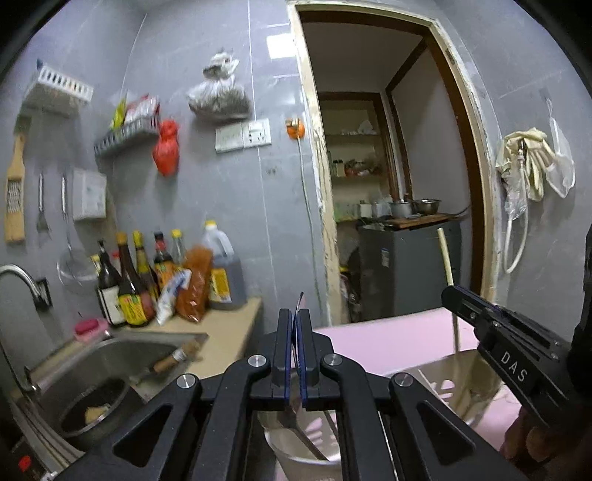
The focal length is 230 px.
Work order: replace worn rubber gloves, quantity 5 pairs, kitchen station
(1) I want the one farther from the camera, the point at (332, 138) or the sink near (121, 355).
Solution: the point at (332, 138)
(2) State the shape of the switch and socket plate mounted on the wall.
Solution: It is a wide rectangle.
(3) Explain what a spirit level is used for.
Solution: A spirit level is used to check whether a surface is perfectly horizontal or vertical.
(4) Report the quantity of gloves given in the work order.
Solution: The work order lists 5 pairs of gloves.
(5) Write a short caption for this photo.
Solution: Robot gripper in a tiled kitchen
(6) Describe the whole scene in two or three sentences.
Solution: A kitchen with grey tiled walls has a metal sink and a counter crowded with bottles on the left. A wood-framed opening in the wall shows shelves and pots in the space beyond. A black gripper reaches in from the bottom of the view, over a pale container and a pink surface.
